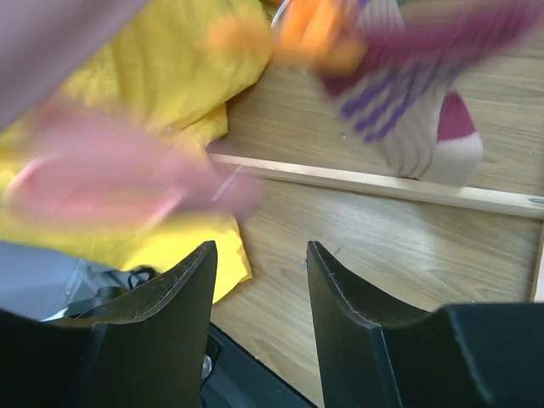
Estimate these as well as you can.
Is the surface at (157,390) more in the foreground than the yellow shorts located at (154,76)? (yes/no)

yes

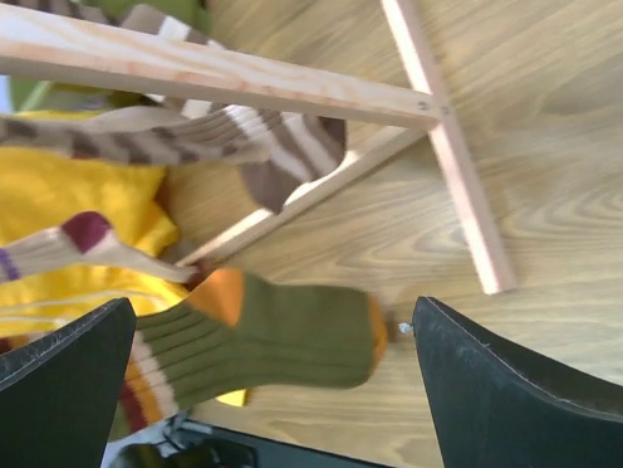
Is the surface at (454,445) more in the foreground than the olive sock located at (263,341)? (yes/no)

yes

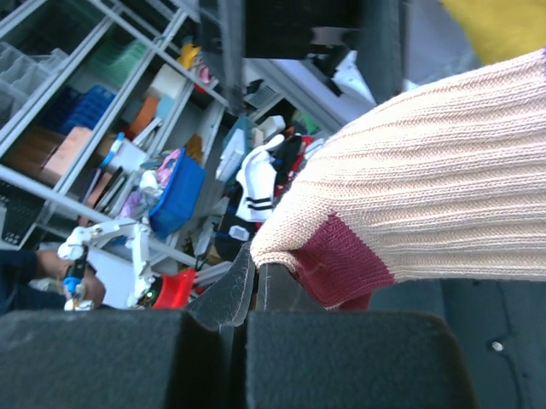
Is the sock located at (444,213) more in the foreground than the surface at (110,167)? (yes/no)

yes

